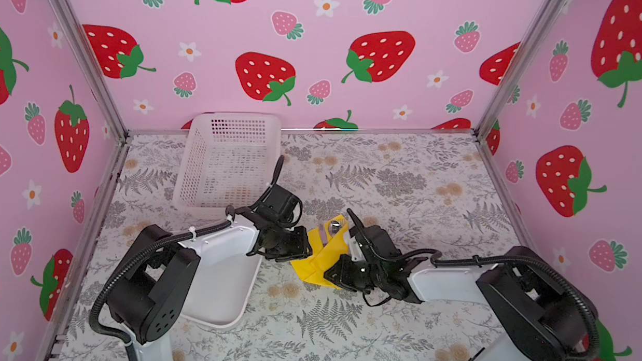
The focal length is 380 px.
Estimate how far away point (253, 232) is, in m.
0.66
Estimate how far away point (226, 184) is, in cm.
109.8
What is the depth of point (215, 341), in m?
0.83
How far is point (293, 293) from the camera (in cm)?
90.5
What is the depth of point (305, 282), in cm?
91.7
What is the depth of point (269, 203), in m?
0.76
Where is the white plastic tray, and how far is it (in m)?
(221, 299), 0.914 m
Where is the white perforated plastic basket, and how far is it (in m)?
(228, 158), 1.170 m
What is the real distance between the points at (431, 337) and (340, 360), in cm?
20.9
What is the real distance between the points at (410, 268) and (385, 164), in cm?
51.7
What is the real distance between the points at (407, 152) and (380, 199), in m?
0.21
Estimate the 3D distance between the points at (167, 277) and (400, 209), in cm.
73.9
